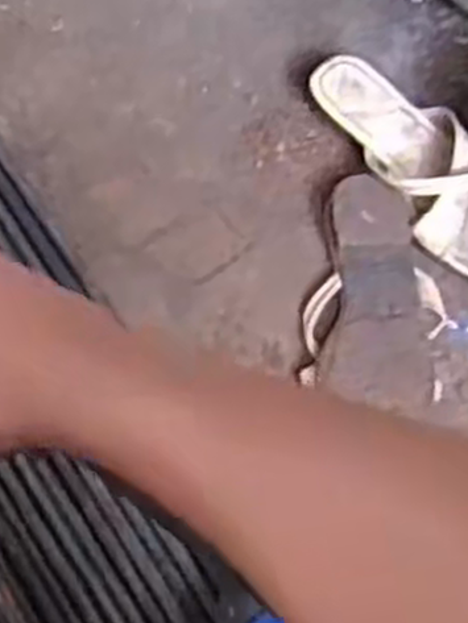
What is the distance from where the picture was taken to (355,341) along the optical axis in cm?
82.5

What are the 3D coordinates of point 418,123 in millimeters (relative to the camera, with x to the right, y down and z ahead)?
(161, -165, 910)

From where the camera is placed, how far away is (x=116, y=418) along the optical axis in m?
0.333

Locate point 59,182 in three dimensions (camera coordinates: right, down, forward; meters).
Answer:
(-0.149, -0.111, 0.875)

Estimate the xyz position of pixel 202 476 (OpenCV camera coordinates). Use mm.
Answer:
(-9, 48, 306)

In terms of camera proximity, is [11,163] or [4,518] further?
[11,163]

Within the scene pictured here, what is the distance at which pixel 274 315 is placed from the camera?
33.30 inches

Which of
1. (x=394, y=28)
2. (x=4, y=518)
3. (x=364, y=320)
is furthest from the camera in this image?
(x=394, y=28)

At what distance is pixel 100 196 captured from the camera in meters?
0.872

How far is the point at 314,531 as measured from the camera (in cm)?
27.5

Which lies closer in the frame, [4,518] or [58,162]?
[4,518]

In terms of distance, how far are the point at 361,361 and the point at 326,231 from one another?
0.125m

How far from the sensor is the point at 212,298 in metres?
0.854

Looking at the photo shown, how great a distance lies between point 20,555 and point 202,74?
46.0 cm

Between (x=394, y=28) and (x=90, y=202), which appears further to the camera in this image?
(x=394, y=28)

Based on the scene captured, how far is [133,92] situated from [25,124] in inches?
4.11

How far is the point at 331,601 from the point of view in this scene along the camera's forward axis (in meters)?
0.266

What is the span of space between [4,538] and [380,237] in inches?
14.89

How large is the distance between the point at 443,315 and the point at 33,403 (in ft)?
1.820

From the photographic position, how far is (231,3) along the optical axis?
97.0 cm

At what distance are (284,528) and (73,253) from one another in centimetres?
59.2

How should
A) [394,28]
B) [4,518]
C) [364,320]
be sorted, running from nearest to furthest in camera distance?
[4,518], [364,320], [394,28]

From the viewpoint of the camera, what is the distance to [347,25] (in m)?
0.972
